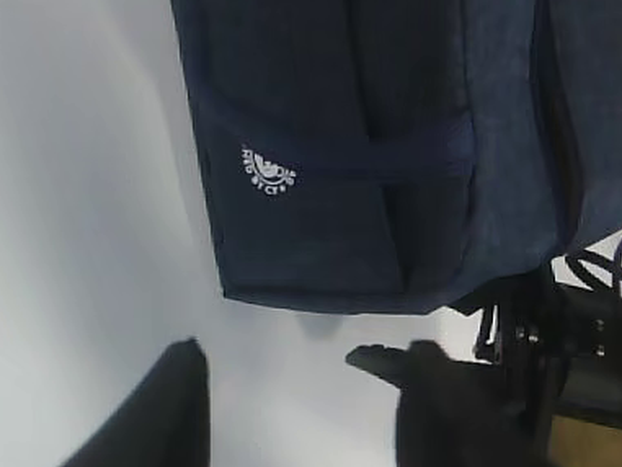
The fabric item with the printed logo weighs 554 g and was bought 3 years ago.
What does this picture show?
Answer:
A dark navy fabric item with a small printed logo lies on a pale surface, with dark gripper fingers at the bottom edge.
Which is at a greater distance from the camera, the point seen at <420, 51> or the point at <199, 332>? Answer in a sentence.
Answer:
Of the point seen at <420, 51> and the point at <199, 332>, the more remote from the camera is the point at <199, 332>.
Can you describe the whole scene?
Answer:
A dark navy fabric item with folds and a band across it fills much of the upper part of the view, resting on a pale, smooth surface. Two blurry dark gripper fingers reach in from the bottom edge. At the lower right there is a black object with cord-like loops.
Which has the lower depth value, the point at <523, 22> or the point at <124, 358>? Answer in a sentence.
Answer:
Checking the point at <523, 22> against the point at <124, 358>, the one with less depth is the point at <523, 22>.
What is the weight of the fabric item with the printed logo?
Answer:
It weighs 554 g.
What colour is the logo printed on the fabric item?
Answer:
White
